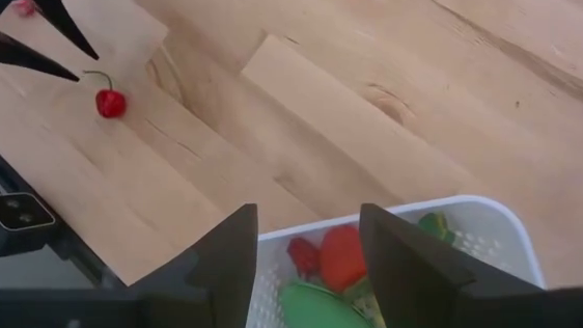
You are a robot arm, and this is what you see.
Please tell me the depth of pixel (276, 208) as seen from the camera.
0.267 meters.
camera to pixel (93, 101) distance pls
0.302 meters.
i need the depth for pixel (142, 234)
0.284 meters.
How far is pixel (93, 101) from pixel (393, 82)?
0.265 meters.
